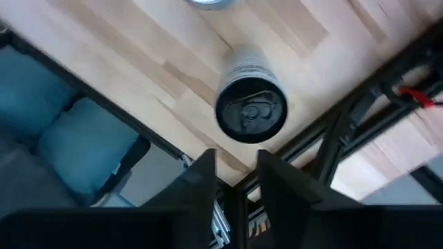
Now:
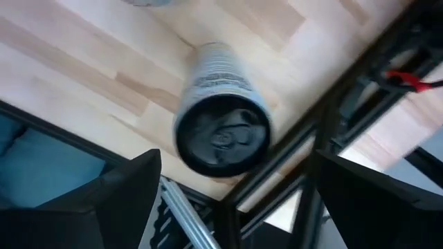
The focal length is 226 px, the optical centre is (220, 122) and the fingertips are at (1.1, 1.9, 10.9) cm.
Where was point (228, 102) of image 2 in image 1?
[258, 85]
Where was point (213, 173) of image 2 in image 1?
[238, 139]
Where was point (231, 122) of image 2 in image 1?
[258, 100]
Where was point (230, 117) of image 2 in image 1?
[258, 96]
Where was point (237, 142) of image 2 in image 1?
[260, 116]
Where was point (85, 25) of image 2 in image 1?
[148, 21]
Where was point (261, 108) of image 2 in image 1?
[282, 92]
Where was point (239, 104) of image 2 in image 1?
[266, 87]
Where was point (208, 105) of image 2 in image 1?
[243, 84]
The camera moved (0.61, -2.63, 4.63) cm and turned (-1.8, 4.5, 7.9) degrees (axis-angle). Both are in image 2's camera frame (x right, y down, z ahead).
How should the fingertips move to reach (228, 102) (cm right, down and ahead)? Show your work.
In image 1: (258, 85)
Lens distortion: small
With the camera's turn undone = (258, 85) rotated by (1.8, -4.5, -7.9) degrees = (234, 74)
Shift in y = 74 - 102 = -28 px
Pixels from centre = 74 - 122 = -48 px
Depth = (focal length * move down - pixels from centre * move ahead) / shift = (226 * (-2.63) - (-48) * 4.63) / (-28) = (-594.38 - (-222.24)) / (-28) = -372.14 / (-28) = 13.3 cm
Right of the camera = (x - centre x) * depth / focal length = (228 - 220) * 13.3 / 226 = 0.5 cm
Down from the camera = (y - centre y) * depth / focal length = (102 - 122) * 13.3 / 226 = -1.2 cm
Offset = (right, down, depth) - fingertips = (0.5, -1.2, 13.3) - (1.1, 1.9, 10.9) = (-0.6, -3.1, 2.4) cm
Between the fingers? no
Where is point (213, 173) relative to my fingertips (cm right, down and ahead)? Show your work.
In image 1: (238, 139)
Lens distortion: small
With the camera's turn undone = (238, 139) rotated by (1.8, -4.5, -7.9) degrees = (222, 130)
Shift in y = 130 - 173 = -43 px
Pixels from centre = 130 - 122 = 8 px
Depth = (focal length * move down - pixels from centre * move ahead) / shift = (226 * (-2.63) - 8 * 4.63) / (-43) = (-594.38 - 37.04) / (-43) = -631.42 / (-43) = 14.7 cm
Right of the camera = (x - centre x) * depth / focal length = (213 - 220) * 14.7 / 226 = -0.5 cm
Down from the camera = (y - centre y) * depth / focal length = (173 - 122) * 14.7 / 226 = 3.3 cm
Offset = (right, down, depth) - fingertips = (-0.5, 3.3, 14.7) - (1.1, 1.9, 10.9) = (-1.6, 1.4, 3.8) cm
Between the fingers? no
